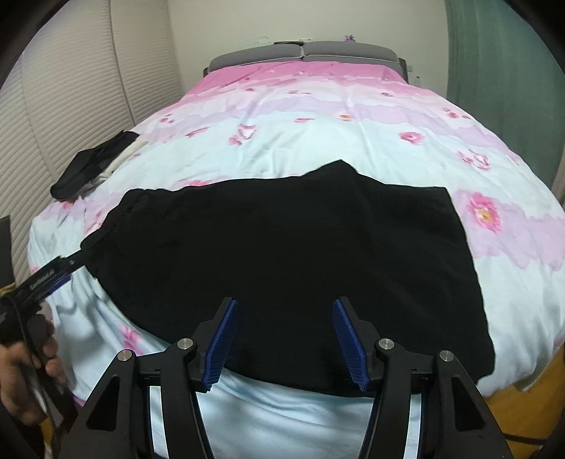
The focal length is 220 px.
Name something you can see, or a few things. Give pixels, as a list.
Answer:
- grey headboard (303, 53)
- slatted wall (63, 105)

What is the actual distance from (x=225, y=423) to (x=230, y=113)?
2.274 ft

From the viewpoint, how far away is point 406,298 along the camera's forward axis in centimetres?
17.3

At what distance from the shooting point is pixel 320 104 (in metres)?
0.50

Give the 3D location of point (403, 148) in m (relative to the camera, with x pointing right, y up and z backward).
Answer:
(0.228, 0.183, -0.348)

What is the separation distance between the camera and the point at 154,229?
26.0 centimetres

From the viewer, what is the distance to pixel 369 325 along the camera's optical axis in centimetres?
8.8

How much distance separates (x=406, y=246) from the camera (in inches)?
8.37

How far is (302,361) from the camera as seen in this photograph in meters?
0.15

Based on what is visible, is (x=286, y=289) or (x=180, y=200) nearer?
(x=286, y=289)

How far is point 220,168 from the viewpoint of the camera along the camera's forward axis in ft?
1.21

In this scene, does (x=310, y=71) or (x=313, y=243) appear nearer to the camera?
(x=313, y=243)

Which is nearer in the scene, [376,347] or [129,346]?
[376,347]

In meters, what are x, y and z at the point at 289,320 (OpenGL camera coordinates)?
(0.004, -0.065, -0.175)

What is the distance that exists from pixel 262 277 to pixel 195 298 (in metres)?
0.07

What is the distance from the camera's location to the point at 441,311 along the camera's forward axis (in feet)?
0.52

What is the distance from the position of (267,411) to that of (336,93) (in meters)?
0.82

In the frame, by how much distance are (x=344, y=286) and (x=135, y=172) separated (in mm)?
533
